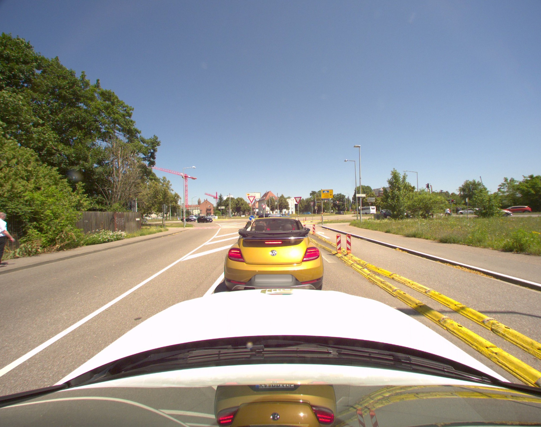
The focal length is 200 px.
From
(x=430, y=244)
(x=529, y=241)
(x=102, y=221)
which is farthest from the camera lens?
(x=102, y=221)

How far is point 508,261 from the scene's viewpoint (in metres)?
5.32

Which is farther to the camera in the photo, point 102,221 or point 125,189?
point 125,189

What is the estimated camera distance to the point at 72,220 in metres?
10.8

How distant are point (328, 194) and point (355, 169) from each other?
1050cm

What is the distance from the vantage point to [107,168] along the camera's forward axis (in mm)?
17780

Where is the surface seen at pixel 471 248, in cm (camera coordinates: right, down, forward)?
(697, 126, 716)

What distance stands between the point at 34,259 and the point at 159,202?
3040cm

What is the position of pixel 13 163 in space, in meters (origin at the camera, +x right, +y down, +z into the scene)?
(-13.98, -2.59, 10.83)

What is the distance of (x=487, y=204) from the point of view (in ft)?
77.0

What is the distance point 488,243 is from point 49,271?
48.7ft

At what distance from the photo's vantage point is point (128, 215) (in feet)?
55.1

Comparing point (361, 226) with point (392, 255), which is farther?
point (361, 226)

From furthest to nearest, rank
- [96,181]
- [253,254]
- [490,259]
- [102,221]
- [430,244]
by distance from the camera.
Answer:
1. [96,181]
2. [102,221]
3. [430,244]
4. [490,259]
5. [253,254]

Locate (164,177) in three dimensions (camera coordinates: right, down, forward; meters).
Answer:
(-20.07, -6.20, 36.88)

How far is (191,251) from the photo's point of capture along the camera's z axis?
874cm

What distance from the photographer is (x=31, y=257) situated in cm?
846

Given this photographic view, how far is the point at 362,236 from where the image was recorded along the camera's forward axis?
11.7 m

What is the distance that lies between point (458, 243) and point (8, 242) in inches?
647

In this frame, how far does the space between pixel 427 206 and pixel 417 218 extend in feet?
8.95

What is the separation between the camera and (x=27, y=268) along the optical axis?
274 inches

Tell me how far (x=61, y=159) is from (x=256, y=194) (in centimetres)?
1734

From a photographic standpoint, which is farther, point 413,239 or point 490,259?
point 413,239
